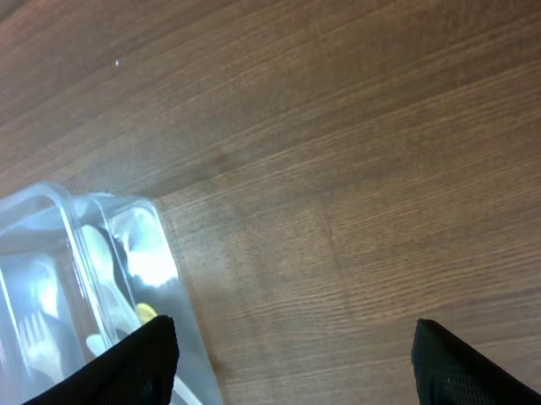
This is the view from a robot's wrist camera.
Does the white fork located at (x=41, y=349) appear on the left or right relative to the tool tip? left
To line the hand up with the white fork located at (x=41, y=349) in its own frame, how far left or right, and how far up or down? 0.259 m left, then 0.219 m down
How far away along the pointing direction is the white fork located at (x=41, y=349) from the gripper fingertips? around 0.198 m
